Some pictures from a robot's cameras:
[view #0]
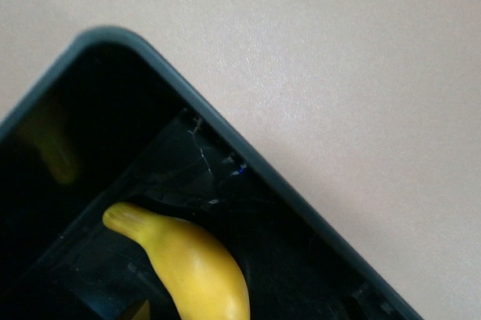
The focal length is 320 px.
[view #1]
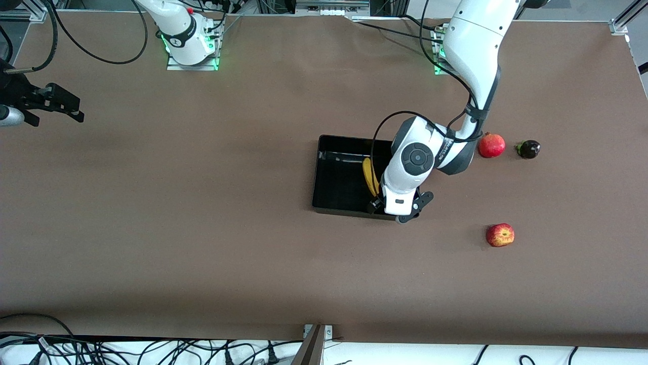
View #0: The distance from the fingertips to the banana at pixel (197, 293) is 2.6 centimeters.
